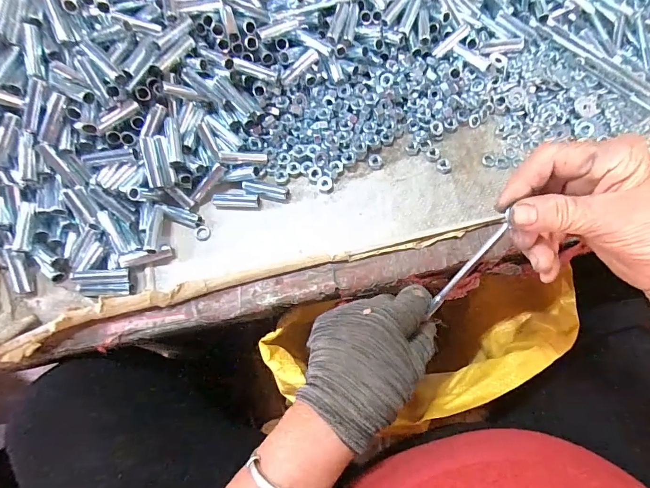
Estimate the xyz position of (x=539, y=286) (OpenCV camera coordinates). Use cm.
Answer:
(25.0, 5.0, 40.8)

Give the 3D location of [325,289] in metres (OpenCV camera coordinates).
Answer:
(0.002, 0.040, 0.325)

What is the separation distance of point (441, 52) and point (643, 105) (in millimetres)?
210

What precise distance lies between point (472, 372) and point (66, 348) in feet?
1.197

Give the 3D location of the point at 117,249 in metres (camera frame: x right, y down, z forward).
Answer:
(-0.176, 0.005, 0.335)

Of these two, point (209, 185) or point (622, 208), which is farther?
point (209, 185)

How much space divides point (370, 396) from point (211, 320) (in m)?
0.155

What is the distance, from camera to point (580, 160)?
0.710 feet

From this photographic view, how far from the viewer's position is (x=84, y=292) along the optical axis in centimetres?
33.5

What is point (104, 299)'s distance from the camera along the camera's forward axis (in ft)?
1.067

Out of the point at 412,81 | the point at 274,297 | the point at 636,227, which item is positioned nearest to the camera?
the point at 636,227

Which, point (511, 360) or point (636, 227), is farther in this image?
point (511, 360)

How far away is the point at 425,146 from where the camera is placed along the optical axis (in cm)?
36.0

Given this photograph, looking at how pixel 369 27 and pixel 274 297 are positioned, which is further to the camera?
pixel 369 27

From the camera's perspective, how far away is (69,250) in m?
0.344

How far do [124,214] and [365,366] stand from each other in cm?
25.0

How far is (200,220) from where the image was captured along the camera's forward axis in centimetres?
35.4

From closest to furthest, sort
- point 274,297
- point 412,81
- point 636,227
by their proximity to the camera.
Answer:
point 636,227, point 274,297, point 412,81

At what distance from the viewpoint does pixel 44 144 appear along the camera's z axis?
32.6 centimetres

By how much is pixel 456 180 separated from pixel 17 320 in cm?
39.7

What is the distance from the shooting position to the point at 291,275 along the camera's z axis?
13.21 inches

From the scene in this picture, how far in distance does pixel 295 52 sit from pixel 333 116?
68 mm

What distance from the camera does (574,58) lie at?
35.7 centimetres
